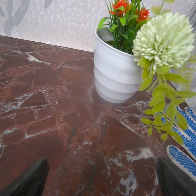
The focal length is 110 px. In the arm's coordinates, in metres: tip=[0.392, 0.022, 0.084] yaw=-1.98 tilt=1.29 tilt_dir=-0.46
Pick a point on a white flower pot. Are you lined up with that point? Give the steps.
White flower pot: pixel (114, 76)
Spot straight below the gripper: (89, 183)
Error right in the picture ≈ 0.024 m
Error up in the picture ≈ 0.125 m
Picture right, in the arm's axes = (cos(yaw), sin(yaw)) = (cos(-1.98), sin(-1.98)) = (-0.398, -0.917)
Picture up, in the arm's axes = (-sin(yaw), cos(yaw)) = (0.917, -0.398)
Move = error right × picture right + error up × picture up = 0.024 × (-0.398, -0.917) + 0.125 × (0.917, -0.398) = (0.105, -0.072) m
Goal = tip + move = (0.392, 0.022) + (0.105, -0.072) = (0.497, -0.050) m
Distance to move = √(0.105² + (-0.072)²) = 0.127 m
Lined up (within 0.02 m)? 0.127 ≥ 0.02, so no
